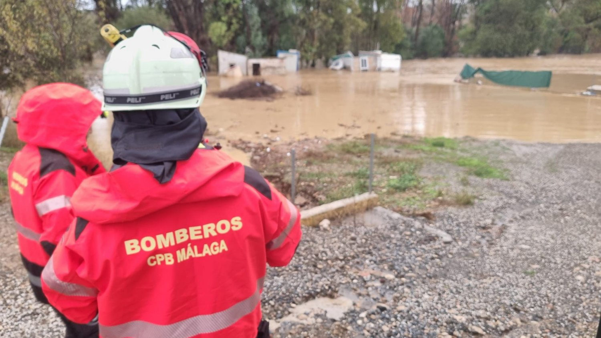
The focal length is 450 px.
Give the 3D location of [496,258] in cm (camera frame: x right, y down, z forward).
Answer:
(194, 88, 446)

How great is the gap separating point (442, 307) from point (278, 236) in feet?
7.77

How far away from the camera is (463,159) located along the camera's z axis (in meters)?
8.78

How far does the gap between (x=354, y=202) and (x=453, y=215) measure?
124 centimetres

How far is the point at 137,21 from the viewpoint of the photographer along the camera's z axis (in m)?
34.7

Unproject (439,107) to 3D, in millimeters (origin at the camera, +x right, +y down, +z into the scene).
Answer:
(5809, -2549, 18781)

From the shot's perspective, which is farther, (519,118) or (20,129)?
(519,118)

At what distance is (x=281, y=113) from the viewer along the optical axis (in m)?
17.2

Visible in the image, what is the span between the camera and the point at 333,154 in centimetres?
961

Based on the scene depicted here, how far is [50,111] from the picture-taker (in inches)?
96.1

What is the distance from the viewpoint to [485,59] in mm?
53156

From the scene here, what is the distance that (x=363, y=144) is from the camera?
34.7 feet

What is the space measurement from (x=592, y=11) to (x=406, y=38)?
2205 centimetres

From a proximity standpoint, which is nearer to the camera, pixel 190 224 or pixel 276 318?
pixel 190 224

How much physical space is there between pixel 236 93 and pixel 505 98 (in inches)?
495

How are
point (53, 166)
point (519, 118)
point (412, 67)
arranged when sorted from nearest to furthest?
1. point (53, 166)
2. point (519, 118)
3. point (412, 67)

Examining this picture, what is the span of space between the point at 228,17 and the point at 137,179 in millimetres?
34293

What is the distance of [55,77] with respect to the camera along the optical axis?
8.60 metres

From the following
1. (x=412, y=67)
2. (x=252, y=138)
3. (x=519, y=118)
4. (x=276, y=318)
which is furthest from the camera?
(x=412, y=67)

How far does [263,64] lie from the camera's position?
3309 centimetres

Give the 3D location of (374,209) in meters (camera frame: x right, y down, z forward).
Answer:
(0.96, 0.53, 5.87)

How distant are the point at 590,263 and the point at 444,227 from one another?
4.89 feet

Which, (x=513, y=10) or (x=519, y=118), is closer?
(x=519, y=118)
